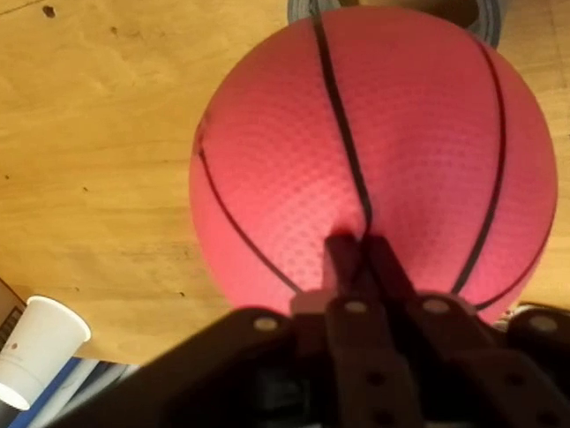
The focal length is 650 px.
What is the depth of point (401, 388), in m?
0.095
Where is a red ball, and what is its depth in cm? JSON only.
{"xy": [382, 140], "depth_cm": 16.5}
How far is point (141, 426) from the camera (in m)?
0.093
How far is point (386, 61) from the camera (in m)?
0.176
